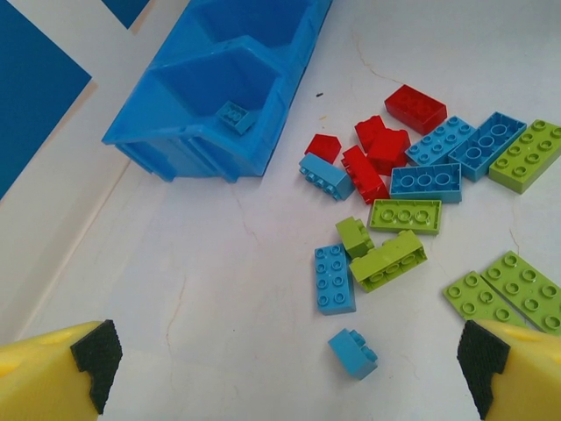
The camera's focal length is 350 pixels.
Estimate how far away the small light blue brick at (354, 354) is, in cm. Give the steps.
Real size ≈ 4.2 cm
Edges: (338, 332), (369, 374)
Size in pixels = sqrt((369 - 338)^2 + (374 - 332)^2) = 52 px
Depth = focal length * real size / size in pixels = 350 * 4.2 / 52 = 28.3 cm
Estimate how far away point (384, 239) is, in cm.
33.9
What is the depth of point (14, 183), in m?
0.53
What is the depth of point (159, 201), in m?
0.55
